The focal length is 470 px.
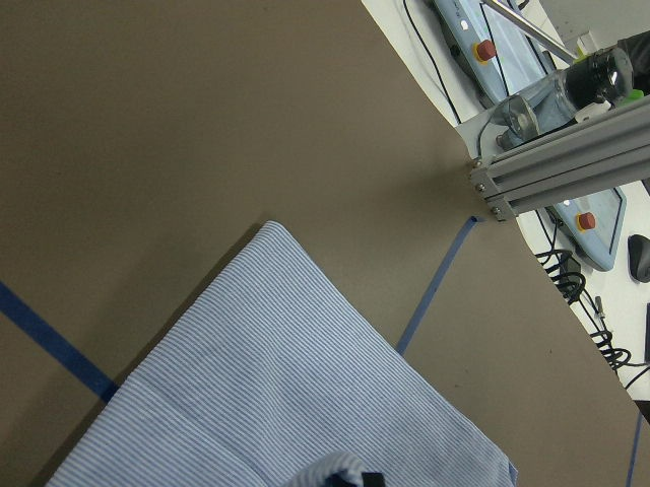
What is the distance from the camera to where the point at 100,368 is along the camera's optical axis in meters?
0.257

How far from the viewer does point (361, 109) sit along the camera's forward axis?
1.419 ft

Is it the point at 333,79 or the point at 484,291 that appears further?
the point at 484,291

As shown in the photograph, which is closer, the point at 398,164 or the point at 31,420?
the point at 31,420

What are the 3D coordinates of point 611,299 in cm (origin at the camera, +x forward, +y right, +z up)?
(90.2, 54.8, -10.3)

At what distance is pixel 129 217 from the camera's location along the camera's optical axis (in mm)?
285

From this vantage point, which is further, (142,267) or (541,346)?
(541,346)

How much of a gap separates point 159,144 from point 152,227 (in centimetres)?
5.7

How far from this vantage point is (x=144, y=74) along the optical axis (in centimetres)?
31.1

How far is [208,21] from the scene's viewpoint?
1.153 feet

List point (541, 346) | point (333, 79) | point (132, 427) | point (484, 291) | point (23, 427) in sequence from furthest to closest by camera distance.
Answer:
point (541, 346)
point (484, 291)
point (333, 79)
point (132, 427)
point (23, 427)

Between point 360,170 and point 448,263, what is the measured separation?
0.130 meters

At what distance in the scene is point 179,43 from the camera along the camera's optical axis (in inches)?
13.08

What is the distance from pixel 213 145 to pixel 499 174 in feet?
0.974

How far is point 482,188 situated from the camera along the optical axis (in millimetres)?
499

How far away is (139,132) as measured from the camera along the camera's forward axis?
0.300 meters

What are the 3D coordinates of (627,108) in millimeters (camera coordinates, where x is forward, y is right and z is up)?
(395, 253, 116)

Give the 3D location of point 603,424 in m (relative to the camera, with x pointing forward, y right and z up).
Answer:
(0.576, 0.341, -0.219)

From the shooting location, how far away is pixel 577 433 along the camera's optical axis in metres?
0.535

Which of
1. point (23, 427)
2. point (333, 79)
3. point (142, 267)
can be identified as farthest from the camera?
point (333, 79)

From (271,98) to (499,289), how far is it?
0.308 meters

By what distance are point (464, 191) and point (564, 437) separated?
0.293 meters

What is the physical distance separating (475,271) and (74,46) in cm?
39.3
